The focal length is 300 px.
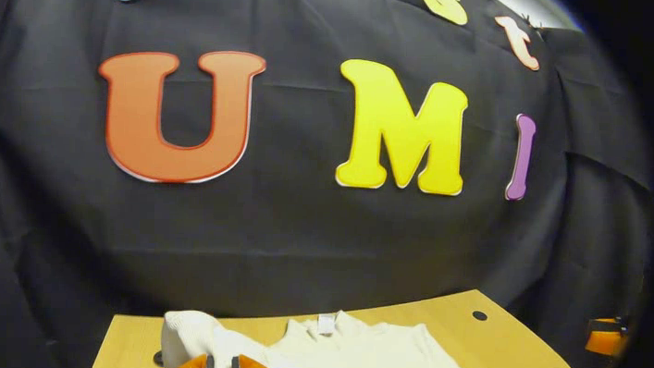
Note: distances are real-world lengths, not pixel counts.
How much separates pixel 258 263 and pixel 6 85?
0.702 meters

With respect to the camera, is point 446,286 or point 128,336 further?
point 446,286

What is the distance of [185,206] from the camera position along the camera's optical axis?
50.7 cm

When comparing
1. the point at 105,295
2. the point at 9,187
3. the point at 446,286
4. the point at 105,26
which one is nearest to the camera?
the point at 9,187

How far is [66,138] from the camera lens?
0.393m

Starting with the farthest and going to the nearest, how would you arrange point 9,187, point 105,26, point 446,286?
point 446,286 > point 105,26 > point 9,187

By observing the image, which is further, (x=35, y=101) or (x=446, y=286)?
(x=446, y=286)

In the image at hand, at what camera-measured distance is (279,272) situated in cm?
59.5

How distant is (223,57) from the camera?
508 mm

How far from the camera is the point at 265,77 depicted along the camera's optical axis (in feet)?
1.766

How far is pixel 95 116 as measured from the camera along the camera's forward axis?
0.426m

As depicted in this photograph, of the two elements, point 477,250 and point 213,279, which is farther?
point 477,250

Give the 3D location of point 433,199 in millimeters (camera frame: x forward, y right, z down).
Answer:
(685, 260, 31)

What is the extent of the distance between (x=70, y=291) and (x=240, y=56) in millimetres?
697

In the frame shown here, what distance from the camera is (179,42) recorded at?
476 millimetres

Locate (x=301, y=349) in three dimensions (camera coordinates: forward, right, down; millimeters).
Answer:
(482, -28, 353)

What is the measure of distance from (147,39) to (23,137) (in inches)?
13.19

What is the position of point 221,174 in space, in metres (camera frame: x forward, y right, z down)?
(0.527, -0.194, -0.023)

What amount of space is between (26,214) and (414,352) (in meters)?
0.892

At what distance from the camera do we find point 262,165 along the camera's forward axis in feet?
1.806

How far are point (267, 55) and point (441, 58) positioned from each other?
43.7cm

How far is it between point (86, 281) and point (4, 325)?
0.256m

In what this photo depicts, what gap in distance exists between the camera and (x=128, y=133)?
45.7 centimetres
